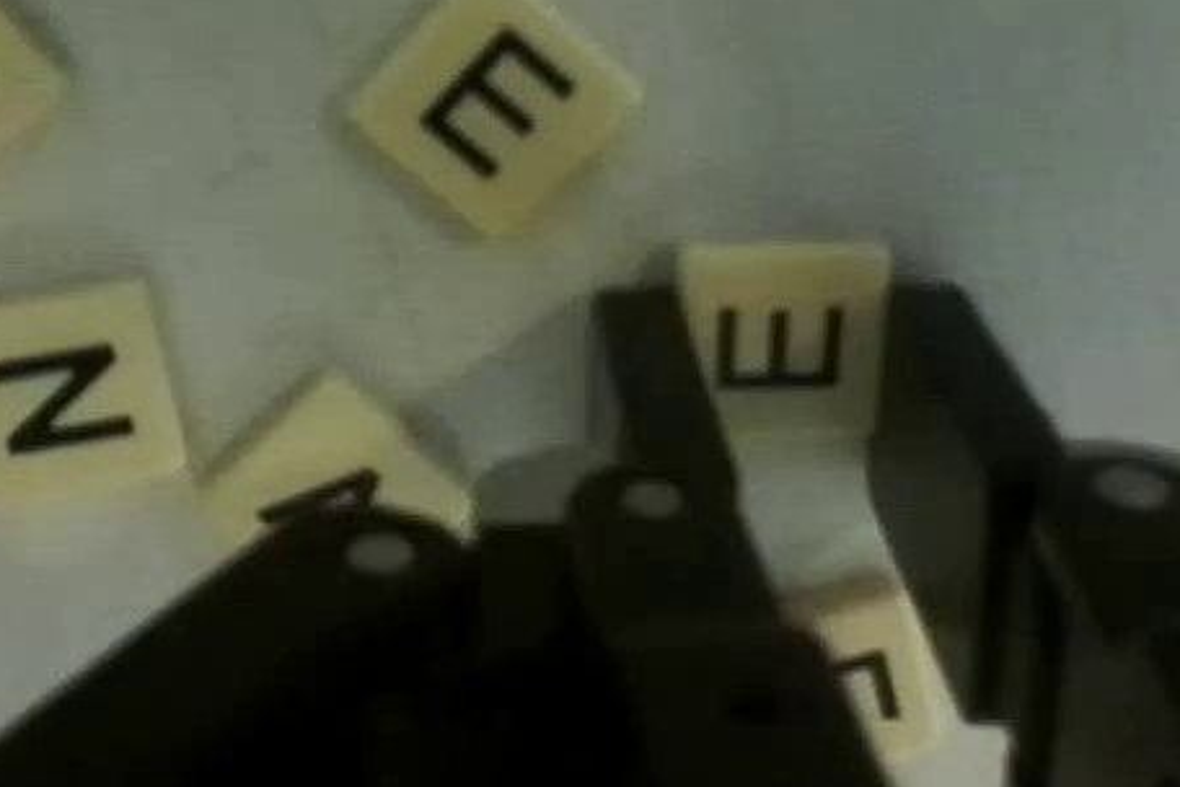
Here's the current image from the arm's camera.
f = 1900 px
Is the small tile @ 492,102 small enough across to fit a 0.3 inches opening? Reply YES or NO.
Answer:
NO.
